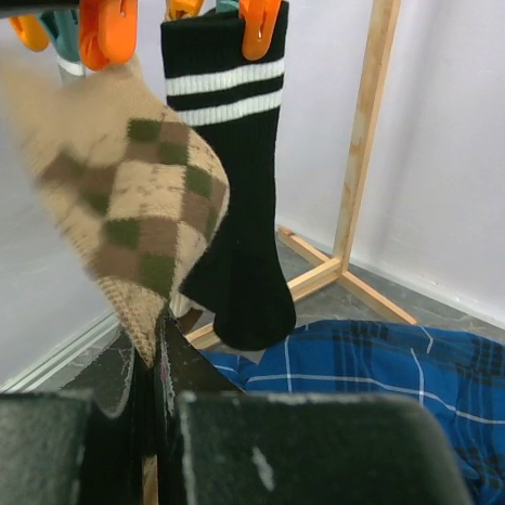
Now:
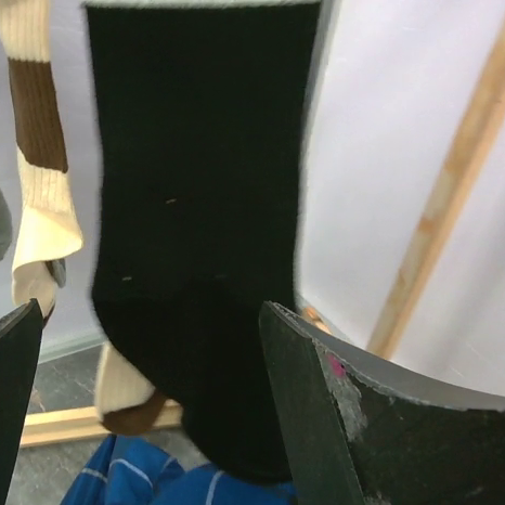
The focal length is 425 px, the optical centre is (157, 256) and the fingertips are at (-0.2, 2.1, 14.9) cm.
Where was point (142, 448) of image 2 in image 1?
[218, 355]
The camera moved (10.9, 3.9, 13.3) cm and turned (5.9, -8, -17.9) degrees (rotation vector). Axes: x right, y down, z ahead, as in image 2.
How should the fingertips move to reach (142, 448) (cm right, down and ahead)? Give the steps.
In image 1: (218, 355)
Lens distortion: small
With the camera's turn undone = (218, 355) rotated by (-5.9, 8, 17.9) degrees = (239, 430)
Disparity in x = 239 - 142 = 97 px
Pixels from centre = 239 - 157 = 82 px
Depth = (focal length · move right - pixels from centre · move ahead) / disparity = (425 · 10.9 - 82 · 13.3) / 97 = (4632.5 - 1090.6) / 97 = 3541.9 / 97 = 36.5 cm
Right of the camera = (x - centre x) · depth / focal length = (142 - 157) · 36.5 / 425 = -1.3 cm
Down from the camera = (y - centre y) · depth / focal length = (448 - 256) · 36.5 / 425 = 16.5 cm
From the fingertips = (right, down, depth) - fingertips = (-1.3, 16.5, 36.5) - (-0.2, 2.1, 14.9) = (-1.1, 14.4, 21.6) cm
Would closing now pinch that exact spot? no
